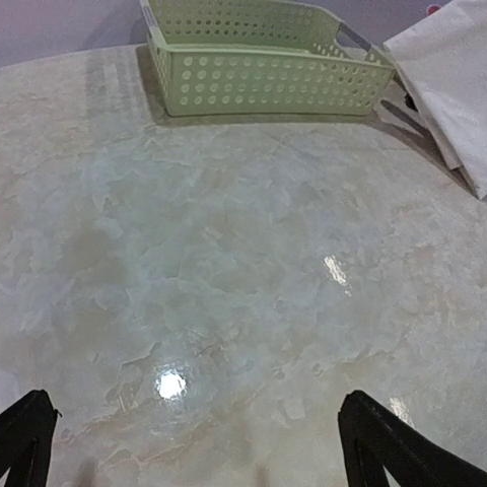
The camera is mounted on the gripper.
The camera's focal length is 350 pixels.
**Question:** Based on this wrist cam shot, is the basket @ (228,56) left of where the TCP is now?
[a] No [b] Yes
**Answer:** [a] No

**Question:** Quick check: fingertips to the basket, along the approach axis, how far?
[a] 0.276 m [b] 0.589 m
**Answer:** [a] 0.276 m

**Question:** How should the TCP move vertically in its camera image, up or down, to point straight at the basket?
[a] up [b] down
**Answer:** [a] up

